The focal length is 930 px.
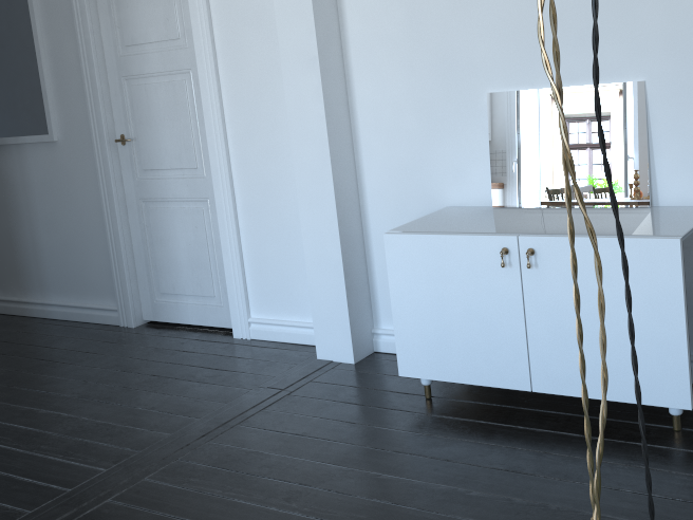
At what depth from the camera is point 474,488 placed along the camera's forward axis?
3.17 metres

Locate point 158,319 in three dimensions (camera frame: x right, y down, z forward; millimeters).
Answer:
(-1119, 350, 5650)

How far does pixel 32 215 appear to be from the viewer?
6.03 meters

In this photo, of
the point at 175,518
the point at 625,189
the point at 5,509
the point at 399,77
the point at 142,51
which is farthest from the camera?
the point at 142,51

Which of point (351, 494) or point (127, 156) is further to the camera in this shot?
point (127, 156)

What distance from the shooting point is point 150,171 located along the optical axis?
541 cm

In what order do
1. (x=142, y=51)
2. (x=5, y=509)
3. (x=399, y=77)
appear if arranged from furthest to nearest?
(x=142, y=51), (x=399, y=77), (x=5, y=509)

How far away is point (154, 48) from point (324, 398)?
228 centimetres

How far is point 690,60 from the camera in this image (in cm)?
349

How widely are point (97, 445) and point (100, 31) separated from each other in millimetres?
2550

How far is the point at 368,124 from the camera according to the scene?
14.4ft

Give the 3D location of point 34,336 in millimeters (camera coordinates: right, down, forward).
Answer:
(-1887, 455, 5751)

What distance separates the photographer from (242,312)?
202 inches

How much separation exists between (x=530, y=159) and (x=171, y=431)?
1.90 m

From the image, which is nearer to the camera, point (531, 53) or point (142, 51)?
point (531, 53)

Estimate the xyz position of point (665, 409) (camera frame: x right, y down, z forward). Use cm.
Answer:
(122, 57, 359)

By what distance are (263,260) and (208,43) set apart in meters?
1.18

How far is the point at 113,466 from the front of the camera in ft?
12.2

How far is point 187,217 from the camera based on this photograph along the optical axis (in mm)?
5313

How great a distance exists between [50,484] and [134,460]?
32 centimetres

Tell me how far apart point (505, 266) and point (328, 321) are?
1.28 metres

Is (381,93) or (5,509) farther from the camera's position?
(381,93)

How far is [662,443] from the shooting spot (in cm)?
331
